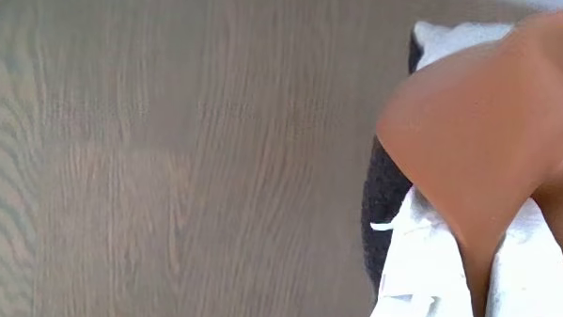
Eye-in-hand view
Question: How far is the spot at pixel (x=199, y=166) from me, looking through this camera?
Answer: 64.6 centimetres

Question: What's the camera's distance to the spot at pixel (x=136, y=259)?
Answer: 63.9 centimetres

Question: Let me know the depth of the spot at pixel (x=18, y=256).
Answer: 62.7 centimetres

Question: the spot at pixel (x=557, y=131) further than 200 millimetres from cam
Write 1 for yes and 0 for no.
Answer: 0

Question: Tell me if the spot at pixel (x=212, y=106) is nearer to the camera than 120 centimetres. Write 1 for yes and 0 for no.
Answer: 1

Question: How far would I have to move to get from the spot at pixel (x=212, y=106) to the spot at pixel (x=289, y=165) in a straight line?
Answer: 9.5 centimetres

